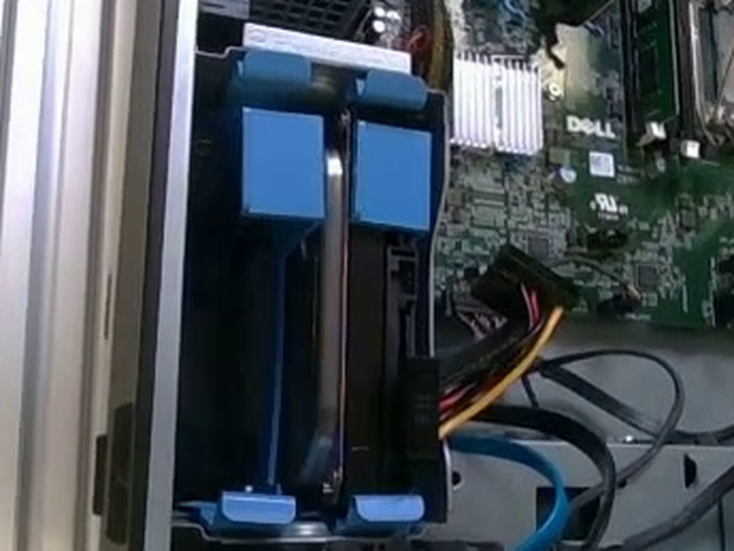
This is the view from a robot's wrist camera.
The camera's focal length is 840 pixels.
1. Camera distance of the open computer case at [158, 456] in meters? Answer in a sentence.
It's about 0.168 metres away.
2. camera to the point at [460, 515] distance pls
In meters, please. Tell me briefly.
About 0.259 metres.
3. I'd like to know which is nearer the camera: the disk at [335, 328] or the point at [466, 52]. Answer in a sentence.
The disk at [335, 328] is nearer the lens.
